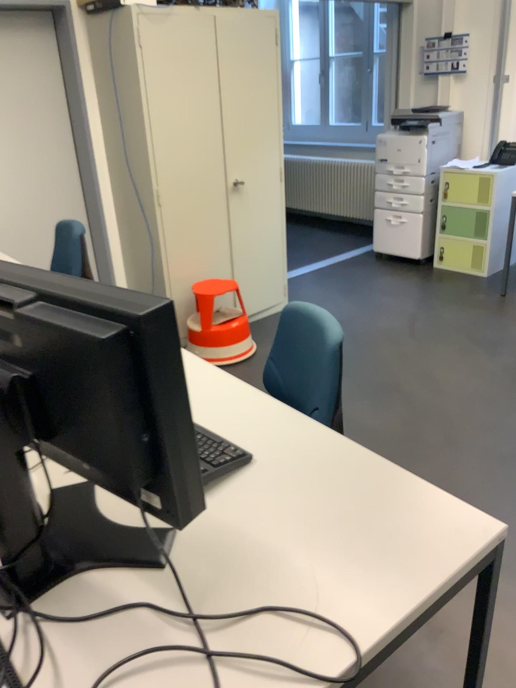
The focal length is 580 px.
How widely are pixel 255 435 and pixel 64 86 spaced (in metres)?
2.87

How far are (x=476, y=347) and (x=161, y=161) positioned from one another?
2.12 meters

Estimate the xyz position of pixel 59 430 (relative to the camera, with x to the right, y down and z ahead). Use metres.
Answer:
(-0.31, 0.15, 0.90)

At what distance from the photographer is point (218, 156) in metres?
3.44

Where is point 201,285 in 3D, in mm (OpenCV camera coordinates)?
(-324, -302, 3393)

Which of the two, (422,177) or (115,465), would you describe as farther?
(422,177)

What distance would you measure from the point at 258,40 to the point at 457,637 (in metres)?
3.20

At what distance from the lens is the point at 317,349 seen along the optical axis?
1.63 m

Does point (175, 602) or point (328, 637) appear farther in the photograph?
point (175, 602)

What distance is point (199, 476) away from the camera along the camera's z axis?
924 millimetres

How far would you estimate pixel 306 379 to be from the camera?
1725 millimetres

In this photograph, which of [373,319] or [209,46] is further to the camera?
[373,319]

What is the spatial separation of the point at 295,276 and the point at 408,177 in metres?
1.24

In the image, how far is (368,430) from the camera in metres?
2.67

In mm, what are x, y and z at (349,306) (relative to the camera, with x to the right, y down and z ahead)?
(656, -213, 4102)

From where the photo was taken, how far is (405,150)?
4711 mm

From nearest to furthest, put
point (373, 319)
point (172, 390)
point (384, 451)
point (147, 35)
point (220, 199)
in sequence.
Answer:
point (172, 390), point (384, 451), point (147, 35), point (220, 199), point (373, 319)

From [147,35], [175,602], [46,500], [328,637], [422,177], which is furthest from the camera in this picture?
[422,177]

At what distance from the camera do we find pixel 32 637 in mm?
905

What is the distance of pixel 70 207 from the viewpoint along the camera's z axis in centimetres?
369

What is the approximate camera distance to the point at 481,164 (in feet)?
14.6

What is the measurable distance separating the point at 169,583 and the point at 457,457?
1.78 meters

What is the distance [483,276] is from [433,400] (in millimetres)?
2028
